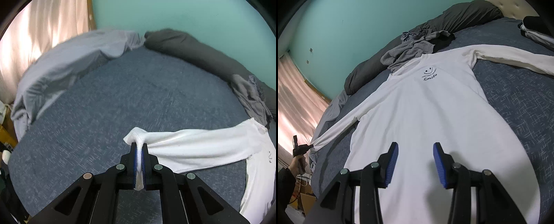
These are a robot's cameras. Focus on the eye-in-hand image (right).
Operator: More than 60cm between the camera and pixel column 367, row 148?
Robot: No.
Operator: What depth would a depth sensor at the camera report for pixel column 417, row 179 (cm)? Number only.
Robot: 14.5
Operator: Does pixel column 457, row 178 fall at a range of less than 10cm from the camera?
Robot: Yes.
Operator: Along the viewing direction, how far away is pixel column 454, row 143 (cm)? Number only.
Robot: 15.1
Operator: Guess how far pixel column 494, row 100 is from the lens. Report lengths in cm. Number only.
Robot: 15.2
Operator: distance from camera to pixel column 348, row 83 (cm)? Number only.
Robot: 100.6
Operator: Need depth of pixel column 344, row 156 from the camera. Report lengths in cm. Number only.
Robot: 34.6
